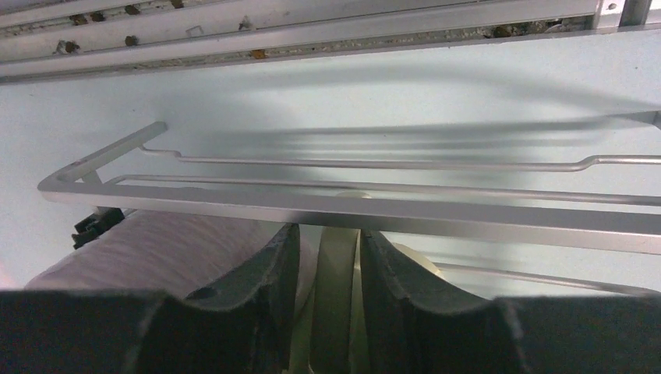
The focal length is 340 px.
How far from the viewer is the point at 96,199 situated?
6.02 inches

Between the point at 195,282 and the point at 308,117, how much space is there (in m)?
0.112

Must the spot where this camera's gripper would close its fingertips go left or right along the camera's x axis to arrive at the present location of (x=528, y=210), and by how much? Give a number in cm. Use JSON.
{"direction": "right", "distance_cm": 6.0}

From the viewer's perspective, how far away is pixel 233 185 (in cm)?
25.1

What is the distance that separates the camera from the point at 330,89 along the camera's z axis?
19.2 cm

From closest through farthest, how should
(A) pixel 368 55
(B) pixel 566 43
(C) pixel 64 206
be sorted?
(B) pixel 566 43
(A) pixel 368 55
(C) pixel 64 206

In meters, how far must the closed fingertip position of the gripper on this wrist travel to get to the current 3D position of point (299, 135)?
0.083

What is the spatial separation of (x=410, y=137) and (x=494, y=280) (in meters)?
0.113

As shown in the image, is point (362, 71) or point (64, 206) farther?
point (64, 206)

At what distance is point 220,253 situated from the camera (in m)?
0.166

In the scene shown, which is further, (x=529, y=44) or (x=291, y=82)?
(x=291, y=82)

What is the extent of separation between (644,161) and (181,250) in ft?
0.732

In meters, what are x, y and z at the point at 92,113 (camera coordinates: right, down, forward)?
(-0.191, -0.058, 0.263)

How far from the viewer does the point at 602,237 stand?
0.291 ft

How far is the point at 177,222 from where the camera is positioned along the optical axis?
166 mm

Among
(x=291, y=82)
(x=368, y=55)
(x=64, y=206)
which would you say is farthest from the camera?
(x=64, y=206)

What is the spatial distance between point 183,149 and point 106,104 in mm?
70

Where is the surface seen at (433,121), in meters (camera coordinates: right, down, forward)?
(0.054, -0.035, 0.182)

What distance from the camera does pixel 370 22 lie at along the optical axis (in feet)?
0.590

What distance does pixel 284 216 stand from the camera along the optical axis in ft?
0.402

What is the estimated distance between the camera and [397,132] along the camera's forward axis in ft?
0.628

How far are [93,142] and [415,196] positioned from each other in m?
0.267

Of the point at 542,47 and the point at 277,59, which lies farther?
the point at 277,59

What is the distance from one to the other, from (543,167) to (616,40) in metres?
0.062

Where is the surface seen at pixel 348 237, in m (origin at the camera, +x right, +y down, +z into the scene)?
(0.006, 0.018, 0.120)

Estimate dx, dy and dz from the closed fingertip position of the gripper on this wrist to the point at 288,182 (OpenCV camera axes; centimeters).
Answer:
(-2.9, -2.0, 8.1)

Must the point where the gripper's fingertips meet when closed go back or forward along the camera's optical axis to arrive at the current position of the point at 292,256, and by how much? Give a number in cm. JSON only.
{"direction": "back", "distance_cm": 4.4}
